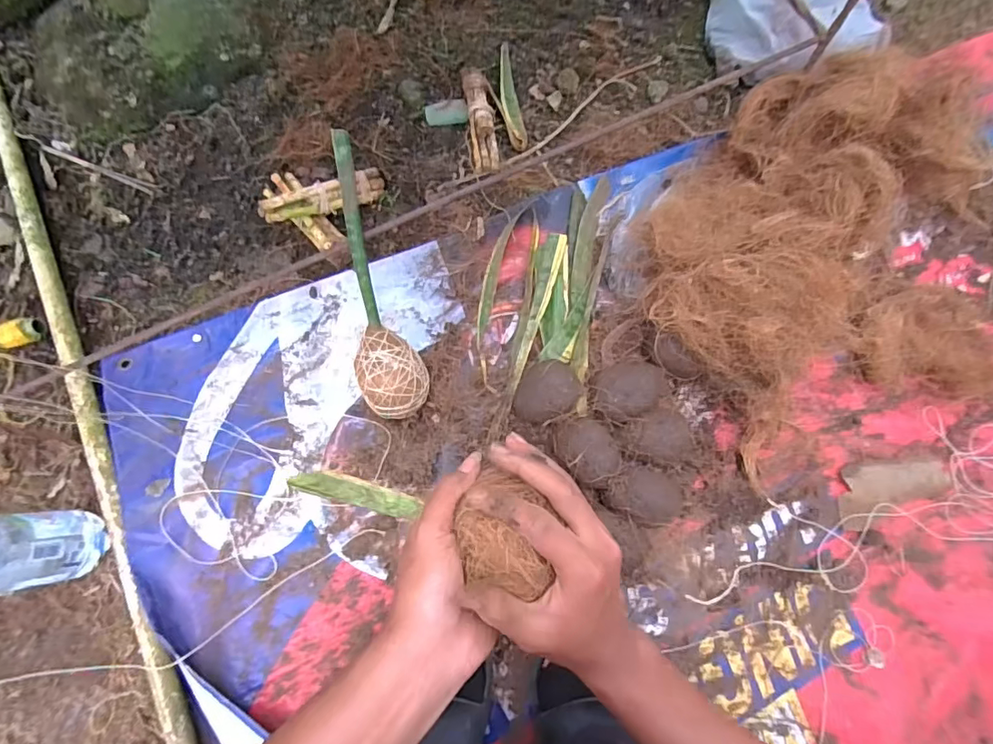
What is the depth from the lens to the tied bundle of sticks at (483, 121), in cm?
65.6
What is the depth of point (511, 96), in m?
0.673
